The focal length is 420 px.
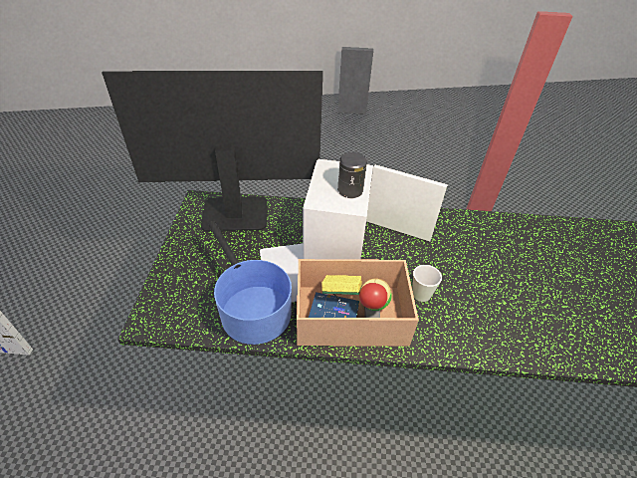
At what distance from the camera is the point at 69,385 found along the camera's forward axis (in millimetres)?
1832

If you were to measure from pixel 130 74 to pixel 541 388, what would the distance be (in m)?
1.997

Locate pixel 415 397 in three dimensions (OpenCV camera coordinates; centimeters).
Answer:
(42.0, 68.6, 183.7)

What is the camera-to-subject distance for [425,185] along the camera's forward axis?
127.6 centimetres

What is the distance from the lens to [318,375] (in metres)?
1.897

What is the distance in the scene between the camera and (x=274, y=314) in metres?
1.056

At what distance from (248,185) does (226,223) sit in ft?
4.768

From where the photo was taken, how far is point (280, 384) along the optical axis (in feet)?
6.108

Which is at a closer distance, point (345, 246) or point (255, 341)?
point (255, 341)

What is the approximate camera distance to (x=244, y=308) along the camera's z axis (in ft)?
3.929

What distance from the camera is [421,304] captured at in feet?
4.043

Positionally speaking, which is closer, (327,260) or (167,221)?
(327,260)

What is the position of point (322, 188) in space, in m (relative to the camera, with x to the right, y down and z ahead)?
(0.013, -0.145, 1.227)

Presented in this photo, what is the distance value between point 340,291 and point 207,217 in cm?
58.9

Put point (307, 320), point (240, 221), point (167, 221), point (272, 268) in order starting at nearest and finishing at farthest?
point (307, 320) → point (272, 268) → point (240, 221) → point (167, 221)

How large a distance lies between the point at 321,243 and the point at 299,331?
28.5 cm

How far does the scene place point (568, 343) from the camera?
115.4 cm
